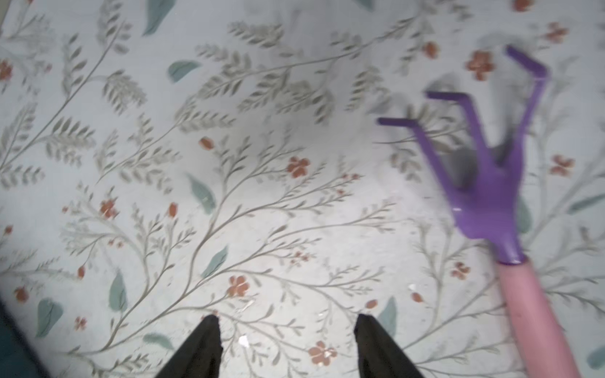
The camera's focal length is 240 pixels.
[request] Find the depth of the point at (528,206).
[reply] 6.8 inches
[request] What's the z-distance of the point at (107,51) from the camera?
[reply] 6.6 inches
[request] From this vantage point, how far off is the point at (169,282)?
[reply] 7.2 inches
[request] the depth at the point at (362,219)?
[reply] 6.9 inches
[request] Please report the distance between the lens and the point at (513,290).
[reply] 6.5 inches
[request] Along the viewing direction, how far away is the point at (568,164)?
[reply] 6.7 inches
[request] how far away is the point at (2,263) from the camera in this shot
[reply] 7.1 inches
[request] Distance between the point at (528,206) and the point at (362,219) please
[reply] 4.4 inches
